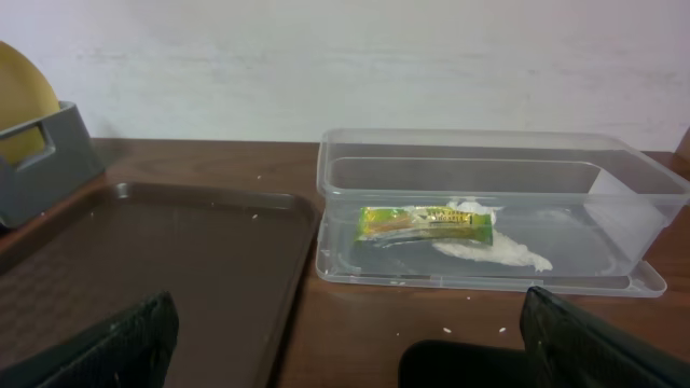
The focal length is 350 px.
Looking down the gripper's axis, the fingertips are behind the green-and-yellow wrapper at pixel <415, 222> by 9.0 inches.
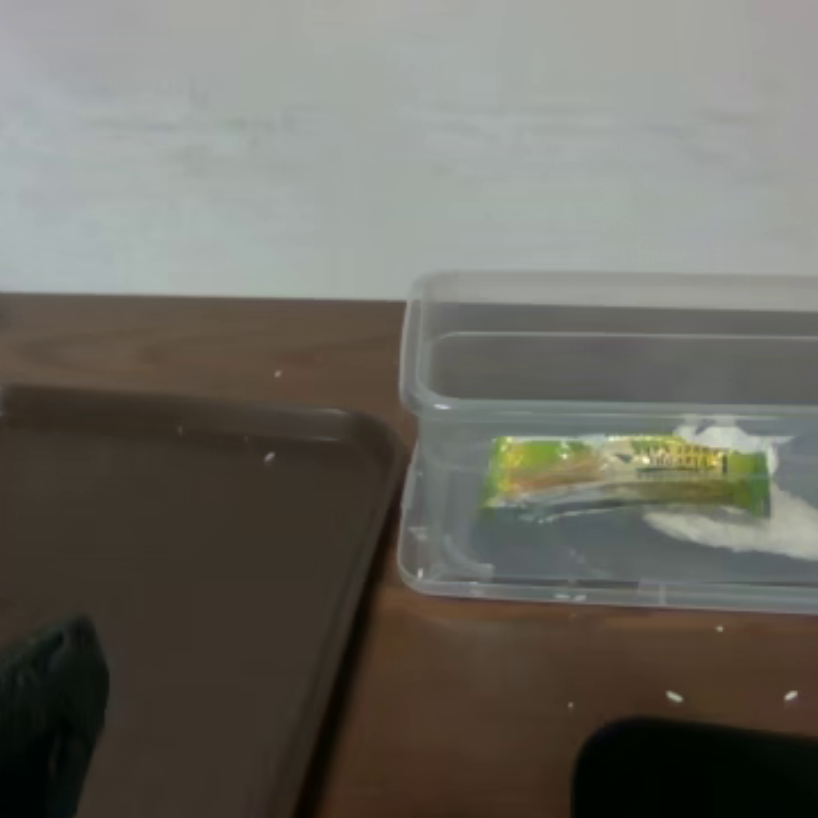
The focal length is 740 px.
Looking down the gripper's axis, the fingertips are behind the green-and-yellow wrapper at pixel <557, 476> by 9.2 inches.
